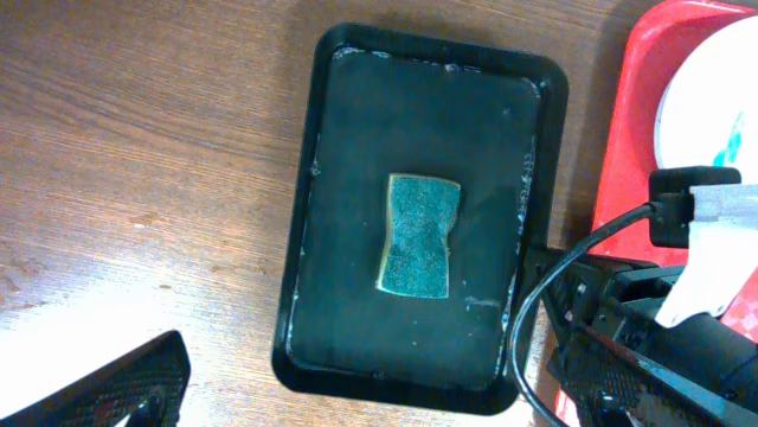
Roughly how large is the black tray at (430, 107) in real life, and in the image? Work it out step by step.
Actual size ≈ 29.5 cm
Edge pixels: (394, 402), (446, 42)
Apparent size = √((446 - 394)² + (402 - 42)²) = 364 px
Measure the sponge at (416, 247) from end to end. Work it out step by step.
Actual size ≈ 9.8 cm
Edge pixels: (411, 297), (425, 176)
Apparent size = √((425 - 411)² + (297 - 176)²) = 122 px
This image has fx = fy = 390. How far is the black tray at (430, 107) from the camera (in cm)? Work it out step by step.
Distance from the camera = focal length · actual size / apparent size = 390 · 29.5 / 364 = 31.6 cm
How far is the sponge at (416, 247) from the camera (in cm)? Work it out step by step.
Distance from the camera = focal length · actual size / apparent size = 390 · 9.8 / 122 = 31.3 cm
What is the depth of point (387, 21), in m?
0.317
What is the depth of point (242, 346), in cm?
31.9
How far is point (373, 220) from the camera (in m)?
0.316
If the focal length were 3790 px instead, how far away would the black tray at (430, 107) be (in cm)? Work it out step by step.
Distance from the camera = focal length · actual size / apparent size = 3790 · 29.5 / 364 = 307.2 cm
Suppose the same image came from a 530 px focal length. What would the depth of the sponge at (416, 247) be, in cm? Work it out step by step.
Distance from the camera = focal length · actual size / apparent size = 530 · 9.8 / 122 = 42.6 cm
